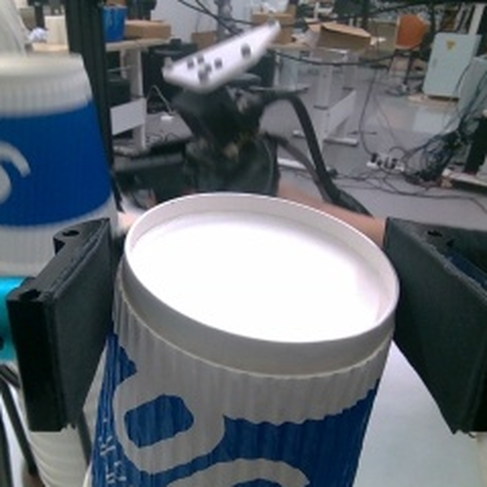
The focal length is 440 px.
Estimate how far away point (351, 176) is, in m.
2.75
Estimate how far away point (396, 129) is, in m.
3.66
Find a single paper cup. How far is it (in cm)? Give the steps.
Position in the image: (255, 306)
Edge pixels: (114, 333), (383, 370)
Apparent span = √((383 − 114)² + (370 − 333)²) = 272 px
Actual span ≈ 5.1 cm
Distance = focal length × actual span / apparent span = 440 × 5.1 / 272 = 8.2 cm
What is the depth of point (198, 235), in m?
0.10
